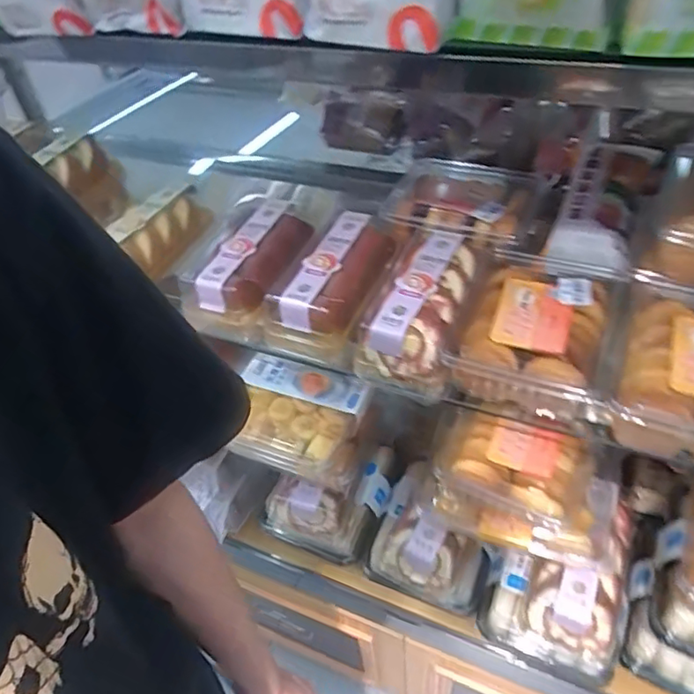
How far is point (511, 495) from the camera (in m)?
0.57
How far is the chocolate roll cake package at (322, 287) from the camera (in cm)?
67.2
